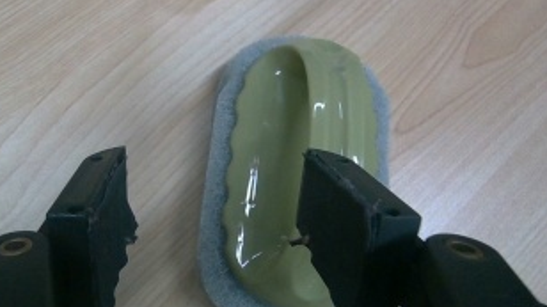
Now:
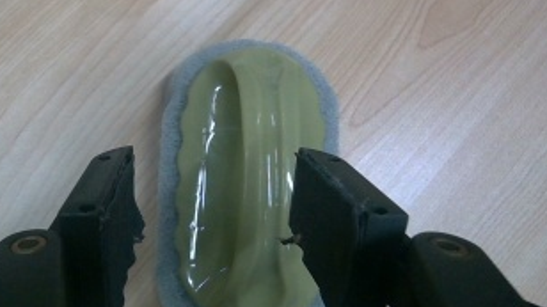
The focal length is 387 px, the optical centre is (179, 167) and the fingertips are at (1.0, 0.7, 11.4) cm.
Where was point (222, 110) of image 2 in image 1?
[280, 95]
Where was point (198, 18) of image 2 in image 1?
[252, 19]
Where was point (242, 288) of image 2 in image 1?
[295, 265]
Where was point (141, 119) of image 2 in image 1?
[191, 104]
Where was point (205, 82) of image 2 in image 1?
[263, 68]
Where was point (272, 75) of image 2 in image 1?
[338, 60]
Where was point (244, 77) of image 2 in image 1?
[310, 58]
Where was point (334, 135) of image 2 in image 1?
[385, 134]
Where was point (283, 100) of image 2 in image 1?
[349, 87]
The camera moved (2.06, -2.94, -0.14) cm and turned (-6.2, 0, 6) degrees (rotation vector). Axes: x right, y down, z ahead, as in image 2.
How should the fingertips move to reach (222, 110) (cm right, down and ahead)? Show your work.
In image 1: (280, 95)
Lens distortion: small
Without the rotation = (280, 95) rotated by (6.2, 0, -6) degrees = (272, 40)
Shift in y = 40 - 110 = -70 px
Pixels from centre = 40 - 167 = -127 px
Depth = (focal length · move down - pixels from centre · move ahead) / shift = (387 · (-2.94) - (-127) · (-0.14)) / (-70) = (-1137.78 - 17.78) / (-70) = -1155.56 / (-70) = 16.5 cm
Right of the camera = (x - centre x) · depth / focal length = (222 - 179) · 16.5 / 387 = 1.8 cm
Down from the camera = (y - centre y) · depth / focal length = (110 - 167) · 16.5 / 387 = -2.4 cm
From the fingertips = (right, down, depth) - fingertips = (1.8, -2.4, 16.5) - (1.0, 0.7, 11.4) = (0.8, -3.1, 5.1) cm
Would the fingertips close on that exact spot? no
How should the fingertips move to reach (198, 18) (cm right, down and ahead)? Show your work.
In image 1: (252, 19)
Lens distortion: small
Without the rotation = (252, 19) rotated by (6.2, 0, -6) degrees = (237, -39)
Shift in y = -39 - 18 = -57 px
Pixels from centre = -39 - 167 = -206 px
Depth = (focal length · move down - pixels from centre · move ahead) / shift = (387 · (-2.94) - (-206) · (-0.14)) / (-57) = (-1137.78 - 28.84) / (-57) = -1166.62 / (-57) = 20.5 cm
Right of the camera = (x - centre x) · depth / focal length = (198 - 179) · 20.5 / 387 = 1.0 cm
Down from the camera = (y - centre y) · depth / focal length = (18 - 167) · 20.5 / 387 = -7.9 cm
From the fingertips = (right, down, depth) - fingertips = (1.0, -7.9, 20.5) - (1.0, 0.7, 11.4) = (0.0, -8.6, 9.1) cm
Would the fingertips close on that exact spot? no
